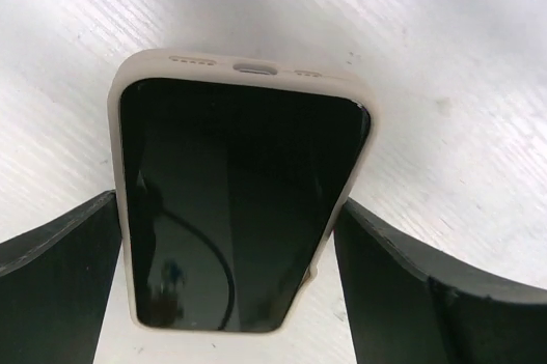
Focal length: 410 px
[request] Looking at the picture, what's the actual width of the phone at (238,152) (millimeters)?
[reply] 76
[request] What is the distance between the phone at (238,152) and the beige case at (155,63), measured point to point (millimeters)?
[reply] 37
